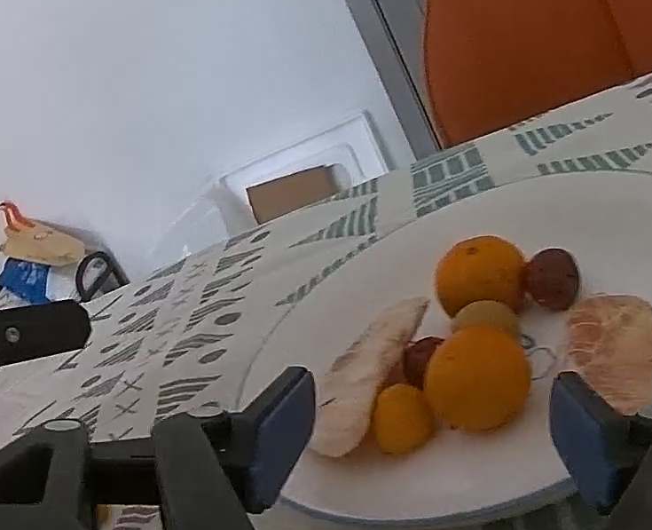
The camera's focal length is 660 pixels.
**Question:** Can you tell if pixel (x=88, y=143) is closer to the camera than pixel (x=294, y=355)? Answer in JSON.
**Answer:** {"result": false}

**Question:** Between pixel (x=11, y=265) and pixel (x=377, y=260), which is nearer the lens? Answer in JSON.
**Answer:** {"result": "pixel (x=377, y=260)"}

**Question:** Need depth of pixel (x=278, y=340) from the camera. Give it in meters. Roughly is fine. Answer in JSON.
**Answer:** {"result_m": 0.3}

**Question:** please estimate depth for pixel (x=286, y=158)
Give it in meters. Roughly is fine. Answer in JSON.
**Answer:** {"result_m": 1.8}

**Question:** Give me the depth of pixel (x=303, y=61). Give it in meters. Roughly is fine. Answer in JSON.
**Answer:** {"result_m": 1.7}

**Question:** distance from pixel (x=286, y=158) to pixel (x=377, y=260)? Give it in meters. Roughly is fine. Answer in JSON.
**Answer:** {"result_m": 1.5}

